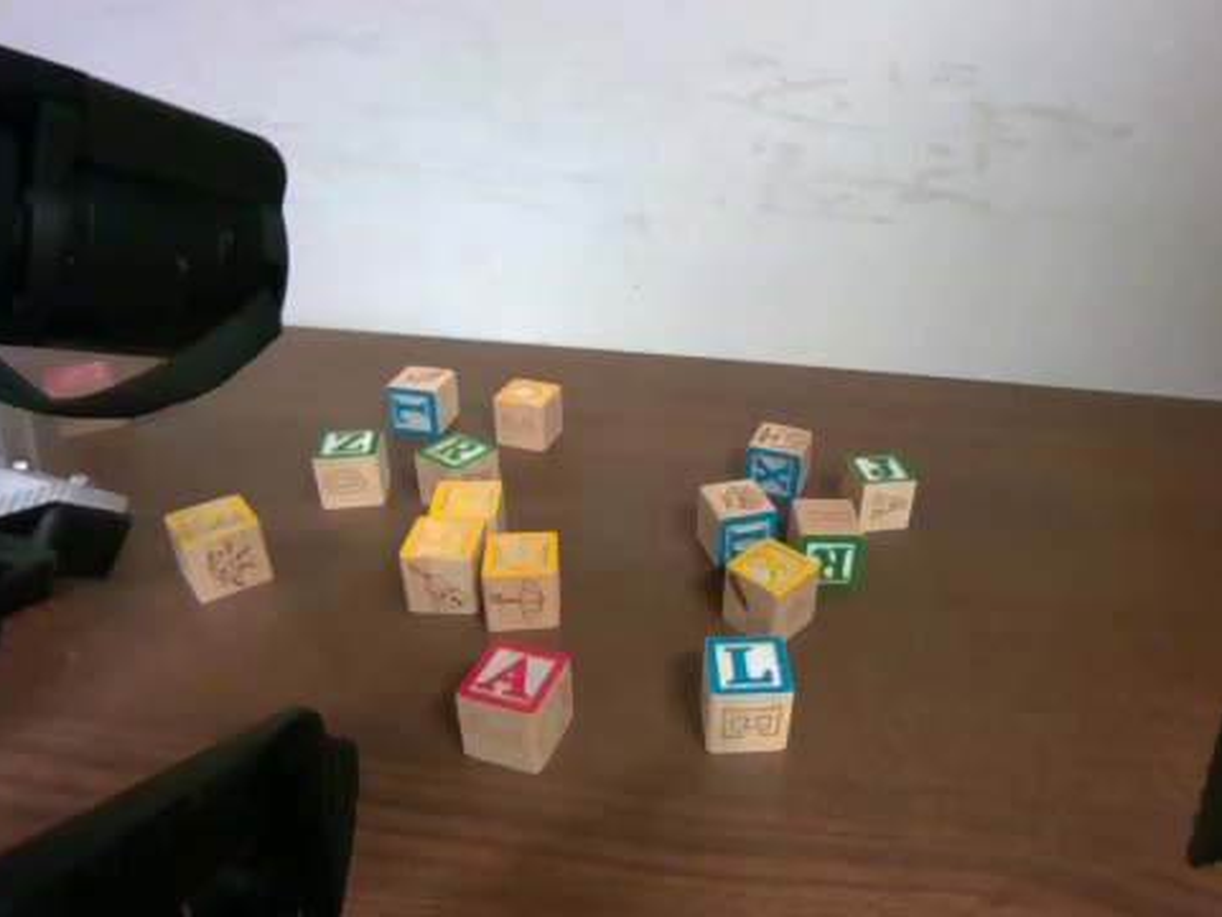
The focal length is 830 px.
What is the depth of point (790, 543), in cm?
41.0
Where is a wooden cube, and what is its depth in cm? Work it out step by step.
Position in the image: (217, 536)
Edges: (206, 506), (235, 593)
Size in the image = sqrt((235 - 206)**2 + (593 - 506)**2) = 92 px
Actual size ~ 4.0 cm
Distance from the camera = focal length * actual size / size in the image = 830 * 4.0 / 92 = 36.1 cm
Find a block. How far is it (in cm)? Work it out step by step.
Position in the image: (518, 686)
Edges: (499, 762), (528, 649)
Size in the image = sqrt((528 - 499)**2 + (762 - 649)**2) = 117 px
Actual size ~ 4.0 cm
Distance from the camera = focal length * actual size / size in the image = 830 * 4.0 / 117 = 28.4 cm
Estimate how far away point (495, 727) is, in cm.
28.4
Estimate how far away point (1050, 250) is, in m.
0.59
